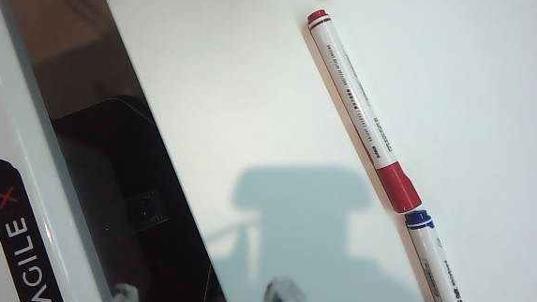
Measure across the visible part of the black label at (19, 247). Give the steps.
Real size ≈ 2.7 cm
Edges: (4, 253), (42, 240)
Apparent size = √((42 - 4)² + (253 - 240)²) = 40 px
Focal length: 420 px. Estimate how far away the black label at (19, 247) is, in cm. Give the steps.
Depth = focal length · real size / apparent size = 420 · 2.7 / 40 = 28.4 cm
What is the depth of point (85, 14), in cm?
117.9
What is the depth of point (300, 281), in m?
0.284
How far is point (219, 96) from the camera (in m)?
0.300
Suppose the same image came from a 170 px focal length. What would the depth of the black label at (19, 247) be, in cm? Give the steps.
Depth = focal length · real size / apparent size = 170 · 2.7 / 40 = 11.5 cm
